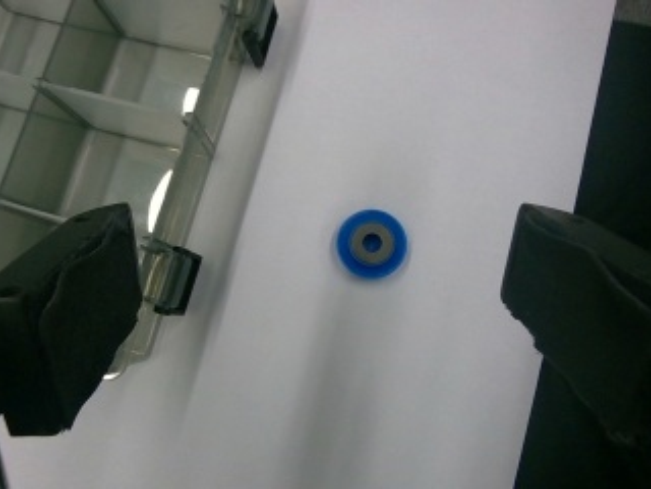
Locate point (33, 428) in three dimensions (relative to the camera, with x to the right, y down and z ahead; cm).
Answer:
(-4.6, 2.9, 6.5)

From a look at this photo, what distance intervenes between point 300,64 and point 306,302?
112mm

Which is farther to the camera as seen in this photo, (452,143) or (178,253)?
(452,143)

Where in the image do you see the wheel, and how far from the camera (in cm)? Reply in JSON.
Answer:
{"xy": [371, 243], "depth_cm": 19.0}

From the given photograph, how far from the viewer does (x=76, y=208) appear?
0.651 feet

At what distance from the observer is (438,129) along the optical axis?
0.665 feet

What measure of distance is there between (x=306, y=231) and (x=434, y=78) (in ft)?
0.302

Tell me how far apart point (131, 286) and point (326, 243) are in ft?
0.375

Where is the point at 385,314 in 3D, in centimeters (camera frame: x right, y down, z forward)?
(2.5, 3.0, 19.0)

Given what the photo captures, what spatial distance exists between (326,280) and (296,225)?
2.8 cm

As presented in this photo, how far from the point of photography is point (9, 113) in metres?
0.205

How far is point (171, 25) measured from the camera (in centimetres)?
19.2

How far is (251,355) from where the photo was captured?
188 mm

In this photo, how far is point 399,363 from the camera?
0.615 ft

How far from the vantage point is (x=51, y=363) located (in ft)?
0.209

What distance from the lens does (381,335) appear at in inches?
7.45

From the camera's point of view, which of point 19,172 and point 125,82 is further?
point 125,82

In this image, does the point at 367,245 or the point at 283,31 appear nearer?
the point at 367,245
